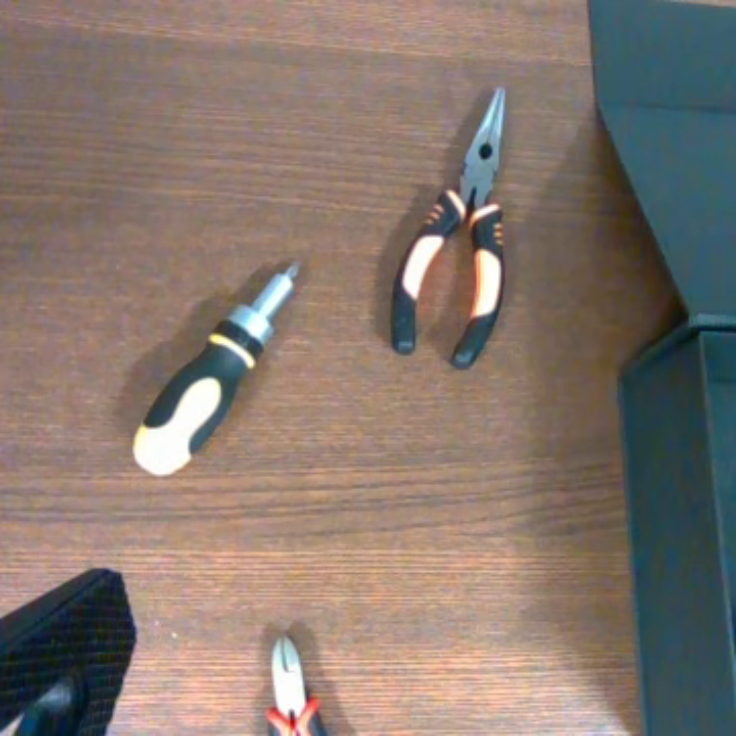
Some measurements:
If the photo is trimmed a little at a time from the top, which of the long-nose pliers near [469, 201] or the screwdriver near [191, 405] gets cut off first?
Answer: the long-nose pliers
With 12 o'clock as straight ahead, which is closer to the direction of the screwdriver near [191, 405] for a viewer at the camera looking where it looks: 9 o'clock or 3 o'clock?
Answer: 9 o'clock
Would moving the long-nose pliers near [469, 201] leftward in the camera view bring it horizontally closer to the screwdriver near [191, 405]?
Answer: yes
